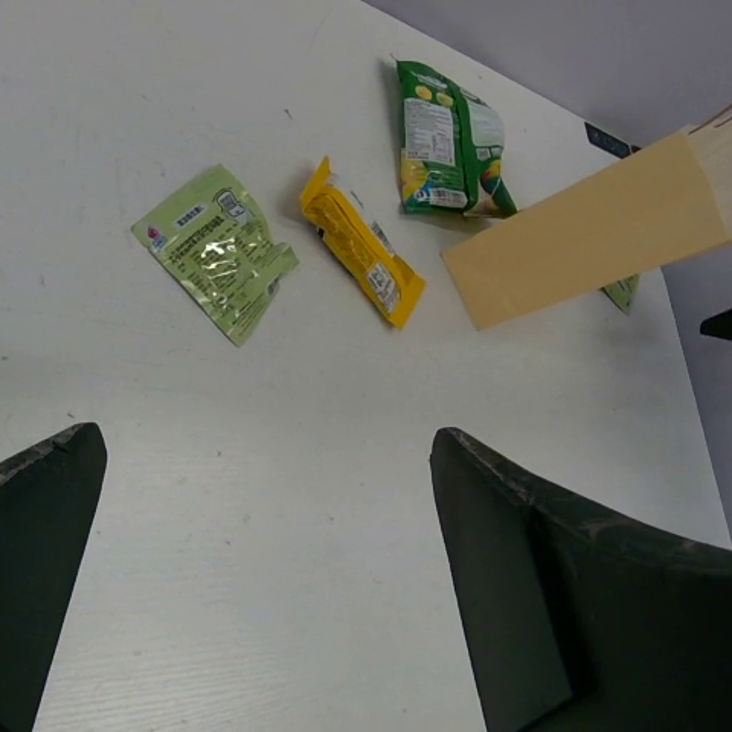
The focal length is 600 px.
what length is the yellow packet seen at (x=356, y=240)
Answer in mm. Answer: 136
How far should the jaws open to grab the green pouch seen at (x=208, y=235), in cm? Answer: 9.9
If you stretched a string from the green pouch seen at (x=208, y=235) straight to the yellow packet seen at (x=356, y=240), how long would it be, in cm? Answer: 12.0
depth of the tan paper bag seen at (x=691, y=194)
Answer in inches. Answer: 15.4
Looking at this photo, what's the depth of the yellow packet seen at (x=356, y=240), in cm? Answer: 46.3
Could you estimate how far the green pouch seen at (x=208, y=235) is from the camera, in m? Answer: 0.410
